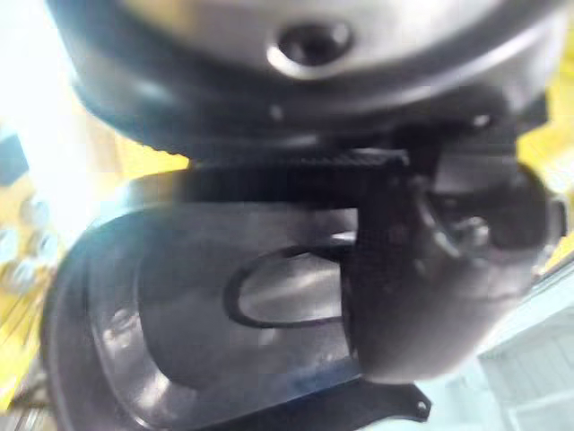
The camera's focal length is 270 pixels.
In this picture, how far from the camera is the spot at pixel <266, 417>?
127mm.

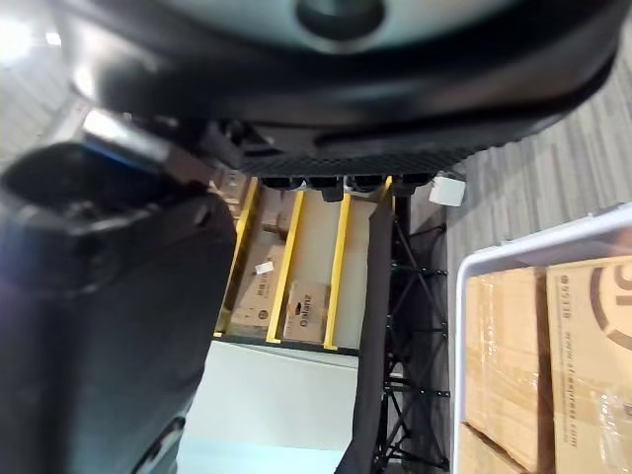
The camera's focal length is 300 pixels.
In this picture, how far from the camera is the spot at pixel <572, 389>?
261mm.

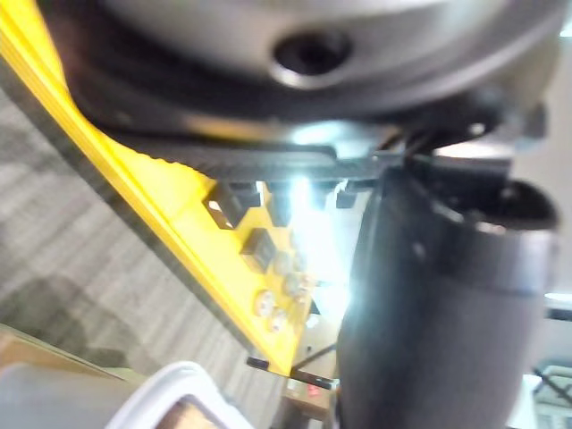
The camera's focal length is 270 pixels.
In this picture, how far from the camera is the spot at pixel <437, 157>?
53mm.

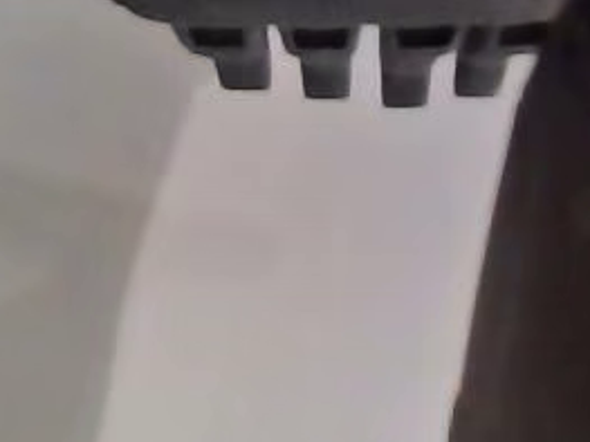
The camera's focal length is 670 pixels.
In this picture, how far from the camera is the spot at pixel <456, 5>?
71mm.

